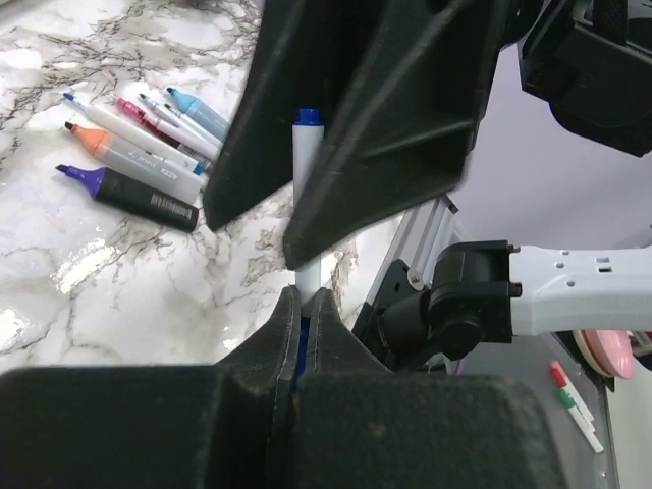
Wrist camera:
### At what distance from the camera does the spot at x=229, y=93 appear?
(1) 0.208m
(2) 0.422m
(2) 0.422m

### i need the depth for the spot at x=123, y=44
(1) 0.197m
(2) 0.640m
(3) 0.355m
(3) 0.355m

### What's the distance from my viewpoint to the spot at x=5, y=268?
(1) 0.233m
(2) 0.344m
(1) 0.233m

### What's the camera's distance to the spot at x=391, y=368?
(1) 2.556m
(2) 1.370m
(3) 0.734m
(4) 0.394m
(4) 0.394m

### Given the spot at x=527, y=172 and the spot at x=620, y=29, return the one closer to the camera.
(1) the spot at x=527, y=172
(2) the spot at x=620, y=29
(2) the spot at x=620, y=29

